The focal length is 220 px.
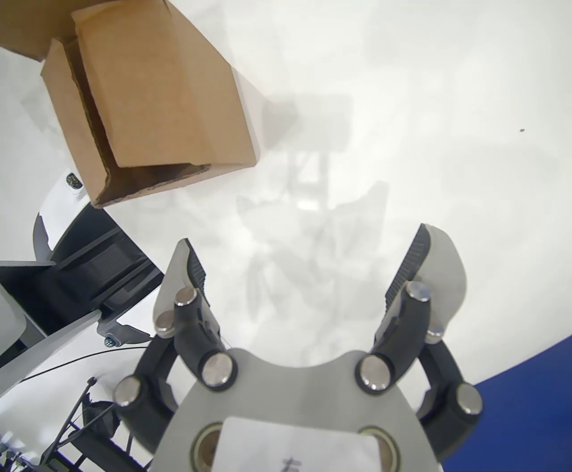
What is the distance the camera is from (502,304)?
0.623 ft

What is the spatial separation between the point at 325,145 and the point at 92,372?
84.22 inches

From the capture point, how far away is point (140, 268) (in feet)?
2.219

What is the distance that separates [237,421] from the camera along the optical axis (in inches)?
1.86

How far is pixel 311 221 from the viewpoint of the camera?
0.184m

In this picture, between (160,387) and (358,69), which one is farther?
(358,69)

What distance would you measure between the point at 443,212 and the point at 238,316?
0.705ft

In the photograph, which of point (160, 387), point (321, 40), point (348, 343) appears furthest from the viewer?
point (348, 343)

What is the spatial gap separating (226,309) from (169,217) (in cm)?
11.1

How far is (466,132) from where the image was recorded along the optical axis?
0.154 meters

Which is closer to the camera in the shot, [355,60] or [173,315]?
[173,315]

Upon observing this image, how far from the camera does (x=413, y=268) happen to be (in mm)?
84

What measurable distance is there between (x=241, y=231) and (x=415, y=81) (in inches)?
6.92

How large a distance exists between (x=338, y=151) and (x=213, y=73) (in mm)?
99

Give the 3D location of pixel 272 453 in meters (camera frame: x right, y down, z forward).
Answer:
(-0.006, 0.051, 0.042)

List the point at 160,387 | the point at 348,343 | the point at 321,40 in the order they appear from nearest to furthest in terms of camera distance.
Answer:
the point at 160,387 → the point at 321,40 → the point at 348,343

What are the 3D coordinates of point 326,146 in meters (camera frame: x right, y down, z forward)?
(0.023, -0.059, 0.166)

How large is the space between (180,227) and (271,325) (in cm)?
13.7

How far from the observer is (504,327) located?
0.196 meters

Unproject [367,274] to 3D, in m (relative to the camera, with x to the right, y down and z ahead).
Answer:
(0.064, 0.046, 0.194)

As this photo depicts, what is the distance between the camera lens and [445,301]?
0.072m

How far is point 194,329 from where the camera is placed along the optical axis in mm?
68

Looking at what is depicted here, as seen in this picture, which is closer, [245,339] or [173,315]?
[173,315]
